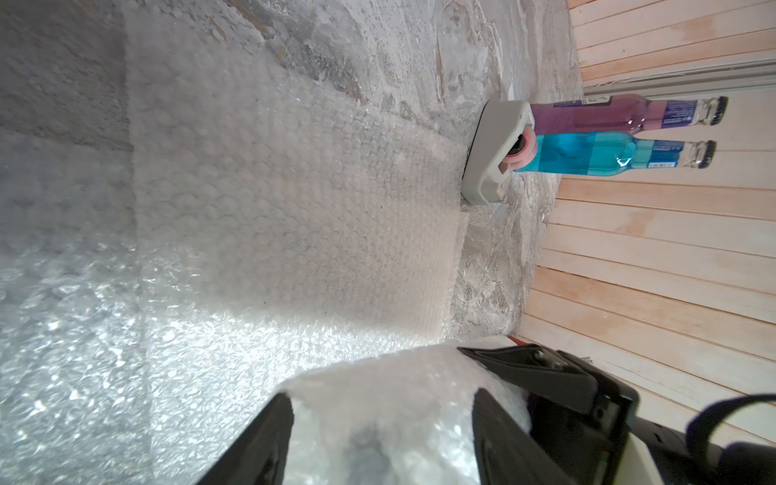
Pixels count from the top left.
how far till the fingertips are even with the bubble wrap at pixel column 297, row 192 11.9 cm
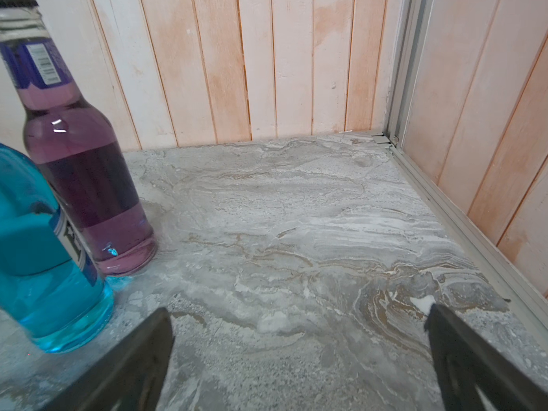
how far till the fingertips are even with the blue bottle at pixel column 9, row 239 5.4 cm
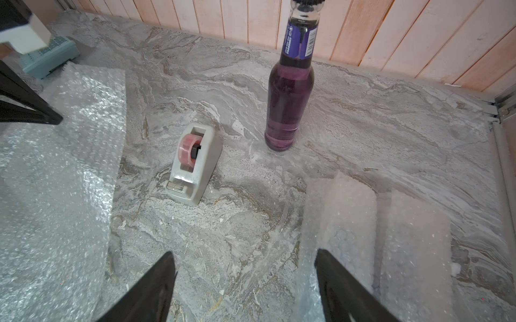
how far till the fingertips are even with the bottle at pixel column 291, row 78 14.7 cm
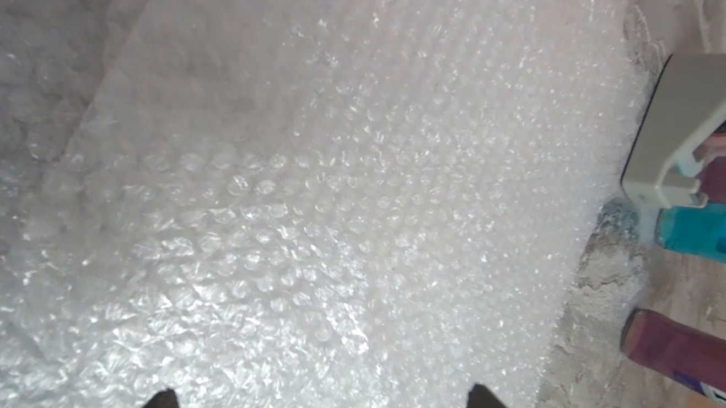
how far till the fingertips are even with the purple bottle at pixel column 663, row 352 19.5 cm
